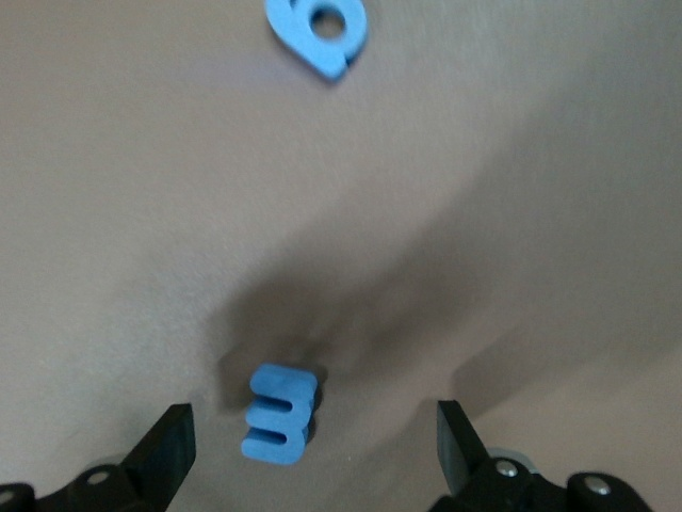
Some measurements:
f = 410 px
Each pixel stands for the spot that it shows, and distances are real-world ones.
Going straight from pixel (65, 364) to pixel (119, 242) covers 2.3 in.
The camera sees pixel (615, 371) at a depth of 5.7 in.
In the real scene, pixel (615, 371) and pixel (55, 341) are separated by 8.4 in, point to point.
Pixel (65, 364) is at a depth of 6.5 in.
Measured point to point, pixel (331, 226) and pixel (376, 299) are 1.2 in apart.
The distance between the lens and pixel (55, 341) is 6.4 in.
